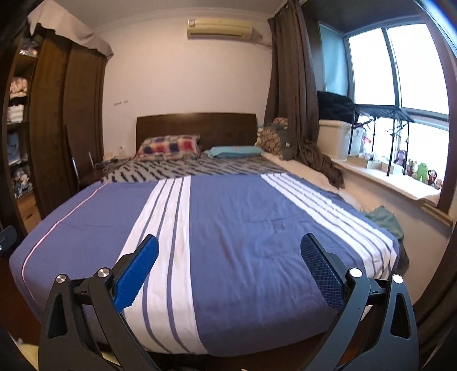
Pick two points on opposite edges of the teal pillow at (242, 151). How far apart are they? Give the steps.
True size ≈ 61.7 cm
Opposite edges: (205, 152), (263, 151)
Size in pixels = sqrt((263 - 205)^2 + (152 - 151)^2) = 58 px
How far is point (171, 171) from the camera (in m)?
1.273
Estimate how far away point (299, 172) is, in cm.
124.4
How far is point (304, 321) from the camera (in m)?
0.254
